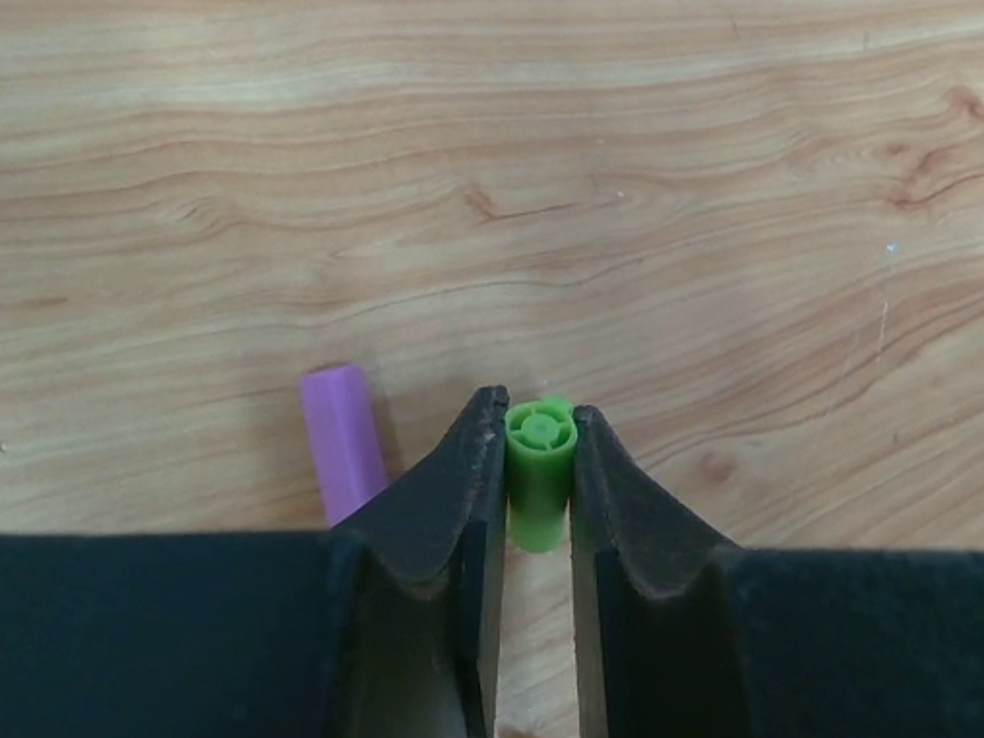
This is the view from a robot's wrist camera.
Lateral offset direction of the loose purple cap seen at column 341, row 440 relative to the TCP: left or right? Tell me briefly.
The loose purple cap seen at column 341, row 440 is positioned to the gripper's left.
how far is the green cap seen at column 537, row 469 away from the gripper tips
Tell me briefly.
Measured from the fingertips, the green cap seen at column 537, row 469 is 2.6 centimetres away.
